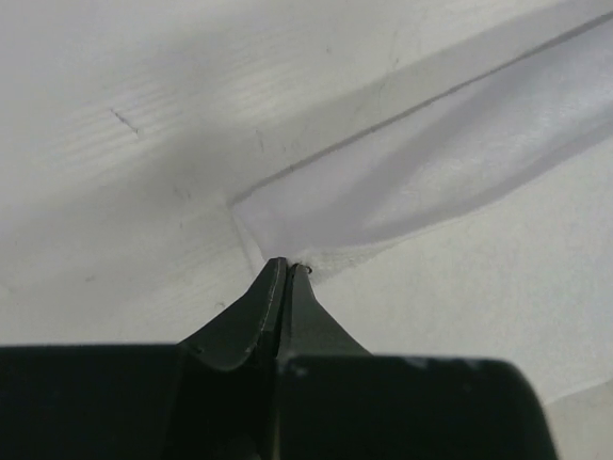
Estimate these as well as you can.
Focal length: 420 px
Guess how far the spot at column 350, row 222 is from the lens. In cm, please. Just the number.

26.9

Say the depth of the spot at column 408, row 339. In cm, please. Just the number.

31.6

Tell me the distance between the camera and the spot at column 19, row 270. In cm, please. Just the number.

21.7

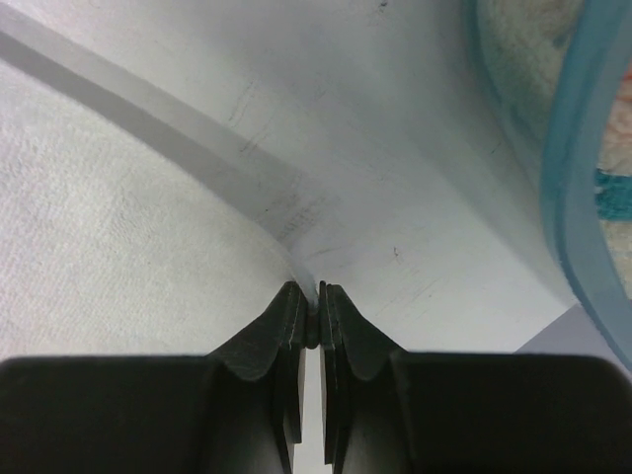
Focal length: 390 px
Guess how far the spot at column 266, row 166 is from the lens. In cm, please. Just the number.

13.1

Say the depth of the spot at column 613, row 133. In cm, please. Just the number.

7.2

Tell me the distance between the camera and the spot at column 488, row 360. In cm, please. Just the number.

3.3

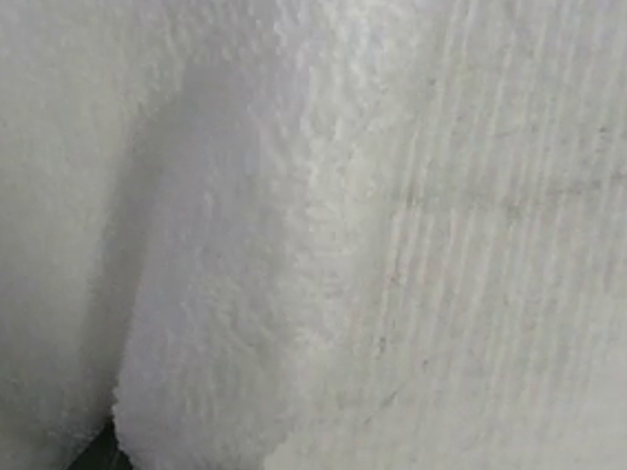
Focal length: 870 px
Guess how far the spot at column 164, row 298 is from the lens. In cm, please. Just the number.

12.9

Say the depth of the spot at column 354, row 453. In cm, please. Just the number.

18.3

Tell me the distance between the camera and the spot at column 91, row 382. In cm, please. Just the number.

13.4

